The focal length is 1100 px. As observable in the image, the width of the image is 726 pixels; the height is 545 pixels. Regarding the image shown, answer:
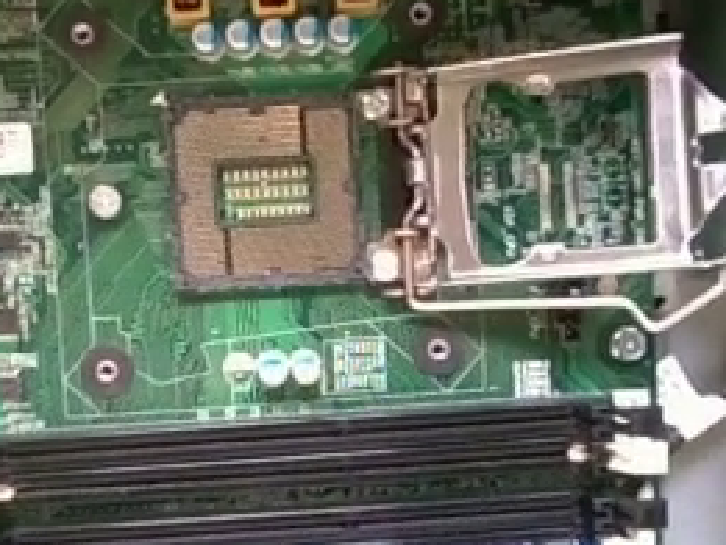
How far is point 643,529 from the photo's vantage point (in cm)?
24.2

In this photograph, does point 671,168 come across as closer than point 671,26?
Yes

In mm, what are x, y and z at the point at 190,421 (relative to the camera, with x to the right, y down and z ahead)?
(-39, 34, 244)

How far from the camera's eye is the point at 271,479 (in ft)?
0.796

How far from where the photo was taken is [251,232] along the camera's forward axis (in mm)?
247

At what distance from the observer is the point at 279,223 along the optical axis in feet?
0.812

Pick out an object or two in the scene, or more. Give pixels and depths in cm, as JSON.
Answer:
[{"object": "motherboard", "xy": [95, 51], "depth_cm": 24.5}]

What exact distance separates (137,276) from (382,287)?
0.181 feet

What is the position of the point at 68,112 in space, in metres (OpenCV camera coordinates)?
(-0.066, -0.036, 0.244)

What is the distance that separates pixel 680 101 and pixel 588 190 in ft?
0.101

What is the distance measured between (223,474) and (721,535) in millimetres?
122

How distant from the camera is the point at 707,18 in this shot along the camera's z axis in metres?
0.246

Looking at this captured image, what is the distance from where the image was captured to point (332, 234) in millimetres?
248

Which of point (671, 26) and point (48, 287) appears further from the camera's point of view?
point (671, 26)

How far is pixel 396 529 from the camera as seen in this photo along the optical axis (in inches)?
9.64

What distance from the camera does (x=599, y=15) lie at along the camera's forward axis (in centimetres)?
25.5

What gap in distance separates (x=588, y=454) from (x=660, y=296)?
0.044 meters
